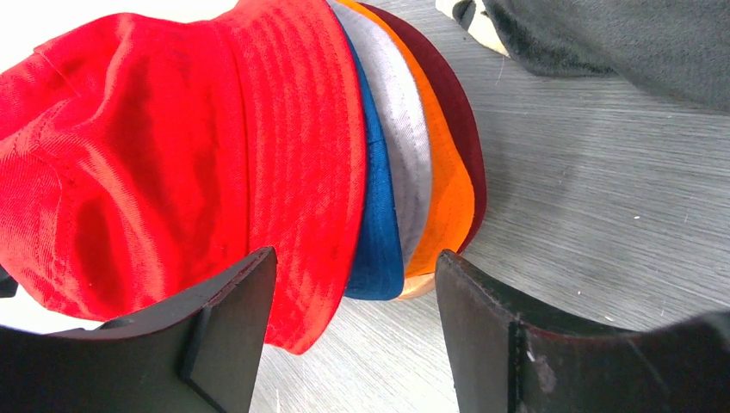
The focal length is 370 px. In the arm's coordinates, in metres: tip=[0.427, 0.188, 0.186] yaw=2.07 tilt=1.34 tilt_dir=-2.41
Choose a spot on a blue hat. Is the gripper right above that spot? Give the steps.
Blue hat: at (379, 274)
Where the gripper would land: (403, 269)
Offset right in the image ≈ -0.013 m
Offset up in the image ≈ -0.001 m
Image right, in the arm's axes = (cos(yaw), sin(yaw)) = (cos(2.07), sin(2.07)) = (-0.479, 0.878)
Image up, in the arm's axes = (-sin(yaw), cos(yaw)) = (-0.878, -0.479)
Move = offset right · image right + offset up · image up = -0.013 · (-0.479, 0.878) + (-0.001) · (-0.878, -0.479) = (0.007, -0.011) m
New position = tip + move = (0.427, 0.188) + (0.007, -0.011) = (0.434, 0.177) m
Distance to move = √(0.007² + (-0.011)²) = 0.013 m
Lined up (within 0.02 m)? 0.013 < 0.02, so yes
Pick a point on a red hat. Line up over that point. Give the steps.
Red hat: at (183, 125)
Where the gripper would land: (403, 269)
Offset right in the image ≈ -0.045 m
Offset up in the image ≈ 0.055 m
Image right, in the arm's axes = (cos(yaw), sin(yaw)) = (cos(2.07), sin(2.07)) = (-0.479, 0.878)
Image up, in the arm's axes = (-sin(yaw), cos(yaw)) = (-0.878, -0.479)
Move = offset right · image right + offset up · image up = -0.045 · (-0.479, 0.878) + 0.055 · (-0.878, -0.479) = (-0.027, -0.066) m
New position = tip + move = (0.427, 0.188) + (-0.027, -0.066) = (0.400, 0.122) m
Distance to move = √((-0.027)² + (-0.066)²) = 0.071 m
Lined up before the move (within 0.02 m)? 0.071 ≥ 0.02, so no
